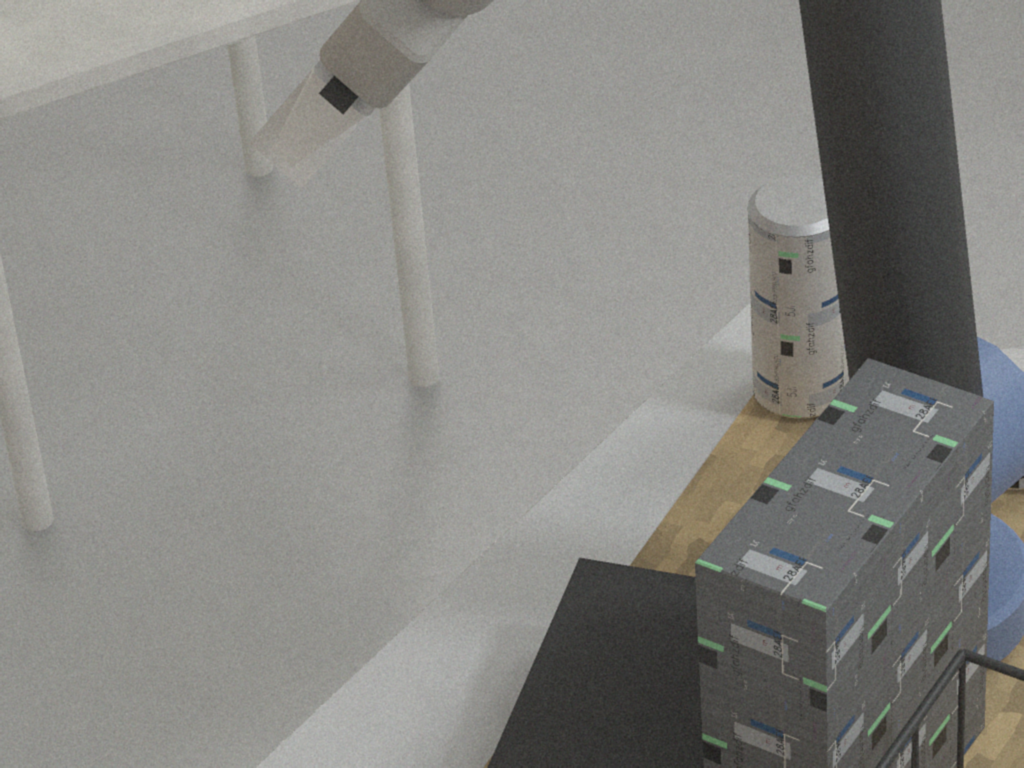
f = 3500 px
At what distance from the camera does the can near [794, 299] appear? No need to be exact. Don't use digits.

one hundred eighty-seven centimetres

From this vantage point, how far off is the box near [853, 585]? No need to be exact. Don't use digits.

one hundred fifty-two centimetres

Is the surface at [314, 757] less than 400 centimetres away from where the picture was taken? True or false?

true

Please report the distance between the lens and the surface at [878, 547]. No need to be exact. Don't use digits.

one hundred fifty-three centimetres

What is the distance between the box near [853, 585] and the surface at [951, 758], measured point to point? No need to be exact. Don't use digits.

twenty-two centimetres

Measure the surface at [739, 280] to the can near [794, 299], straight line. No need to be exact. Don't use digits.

one hundred forty-two centimetres

